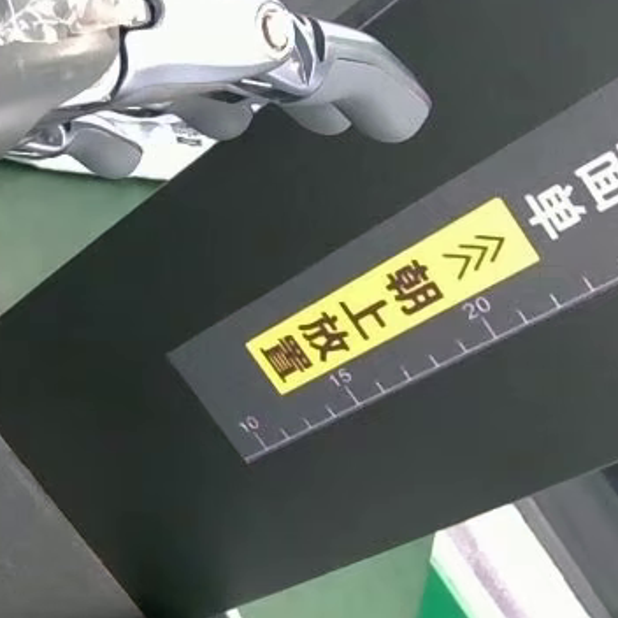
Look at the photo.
<question>The yellow label at 473,251 length, in centimetres? Number only.</question>
<answer>8.2</answer>
<question>Would you mind estimating how wide the yellow label at 473,251 is, in centimetres? Number only.</question>
<answer>1.9</answer>
<question>Camera-to-yellow label at 473,251 range, in centimetres? Number only.</question>
<answer>19.0</answer>
